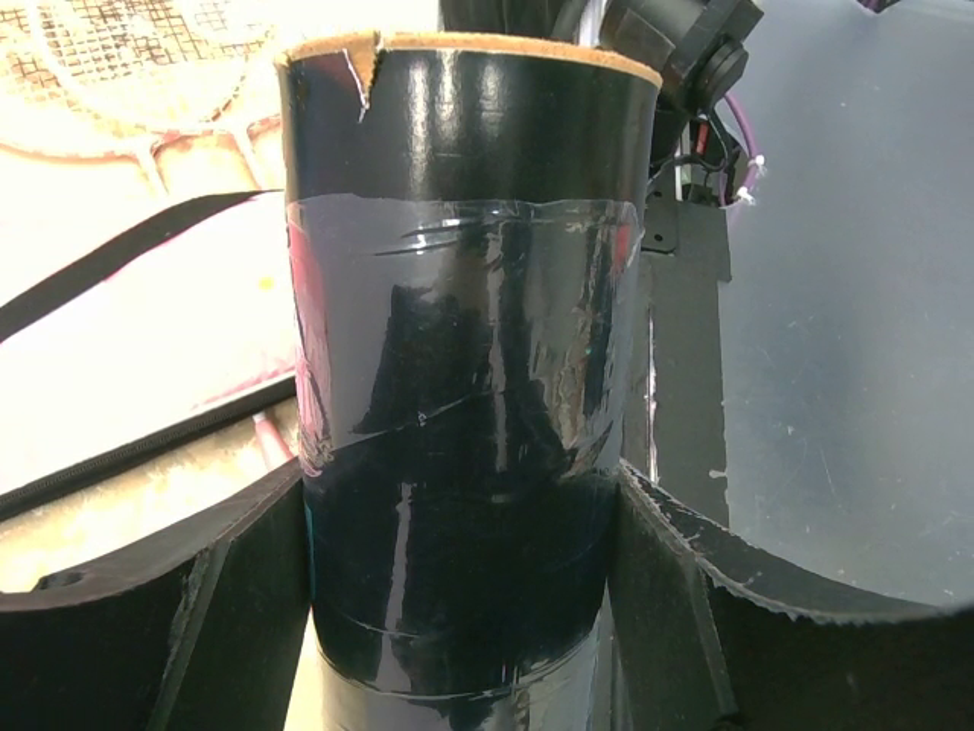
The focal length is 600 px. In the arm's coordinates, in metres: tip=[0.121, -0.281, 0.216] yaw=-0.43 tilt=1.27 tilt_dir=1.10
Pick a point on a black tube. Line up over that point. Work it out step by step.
Black tube: pixel (461, 373)
Spot straight below the gripper: (464, 468)
Gap right in the image: about -0.005 m
Gap up in the image: about -0.003 m
Image right, in the arm's axes = (cos(yaw), sin(yaw)) = (cos(-0.43), sin(-0.43)) = (0.909, -0.417)
Image up, in the arm's axes = (-sin(yaw), cos(yaw)) = (0.417, 0.909)
Move = gap right * image right + gap up * image up = -0.005 * (0.909, -0.417) + (-0.003) * (0.417, 0.909) = (-0.006, -0.001) m
Goal = tip + move = (0.121, -0.281) + (-0.006, -0.001) = (0.115, -0.282) m
Distance to move = sqrt((-0.006)^2 + (-0.001)^2) = 0.006 m
Lined up to begin with (within 0.02 m)? 0.006 < 0.02, so yes
